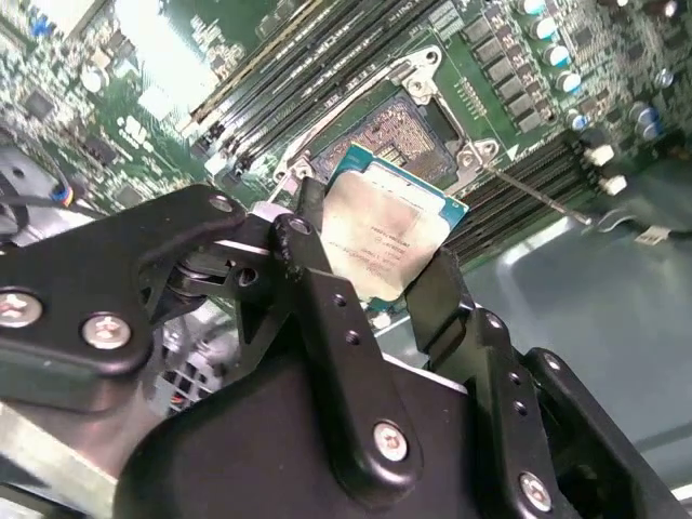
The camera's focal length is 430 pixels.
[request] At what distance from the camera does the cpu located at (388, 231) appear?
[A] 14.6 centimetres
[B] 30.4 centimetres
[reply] [A]
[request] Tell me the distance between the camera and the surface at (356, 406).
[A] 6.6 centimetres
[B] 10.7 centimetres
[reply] [A]
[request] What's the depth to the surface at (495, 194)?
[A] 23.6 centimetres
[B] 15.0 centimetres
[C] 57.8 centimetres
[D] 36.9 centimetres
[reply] [A]
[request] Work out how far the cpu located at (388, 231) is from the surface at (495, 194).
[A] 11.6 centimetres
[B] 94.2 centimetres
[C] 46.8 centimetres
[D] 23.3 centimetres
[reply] [A]
